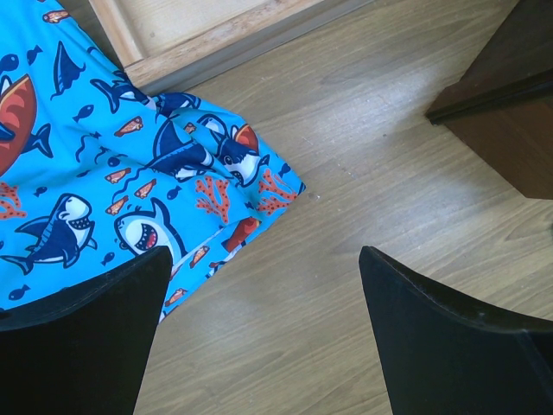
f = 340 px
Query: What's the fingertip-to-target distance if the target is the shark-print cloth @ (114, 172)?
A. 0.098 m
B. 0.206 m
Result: B. 0.206 m
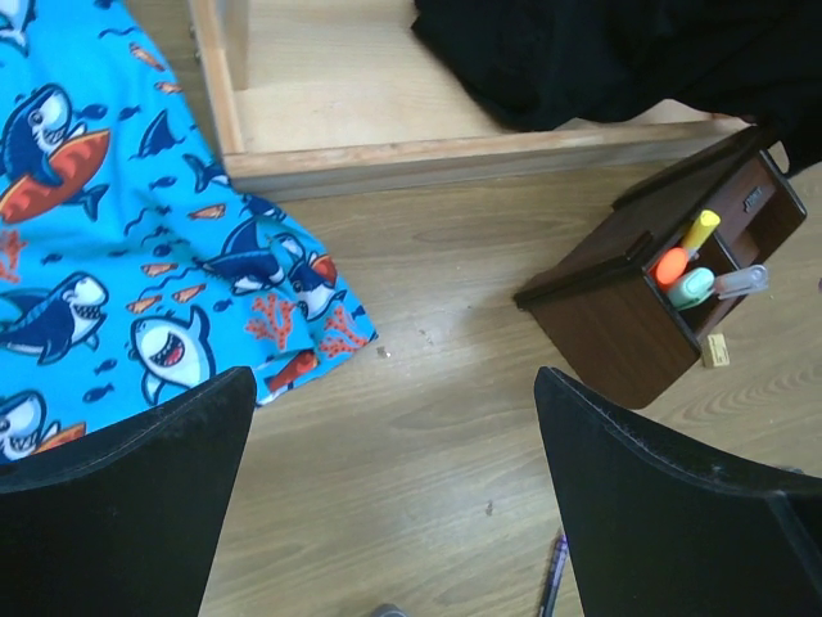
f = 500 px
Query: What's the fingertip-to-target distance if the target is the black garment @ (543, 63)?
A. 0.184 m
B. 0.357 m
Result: B. 0.357 m
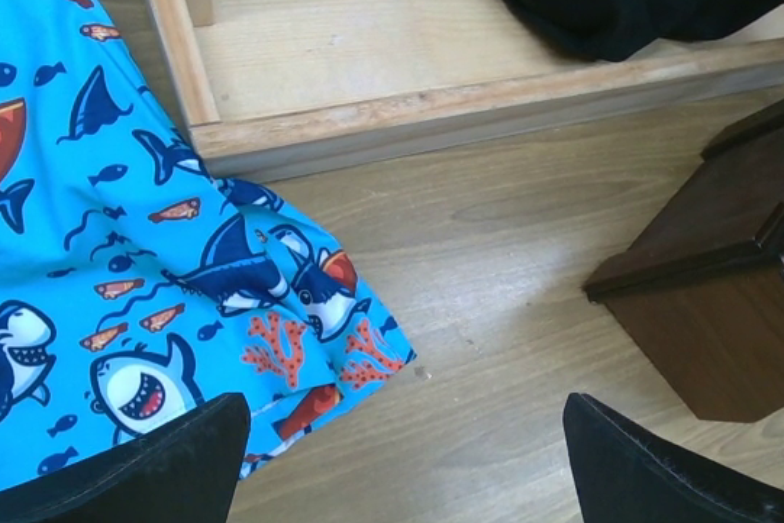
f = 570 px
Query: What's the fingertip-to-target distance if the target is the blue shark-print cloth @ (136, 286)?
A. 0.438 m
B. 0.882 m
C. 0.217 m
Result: C. 0.217 m
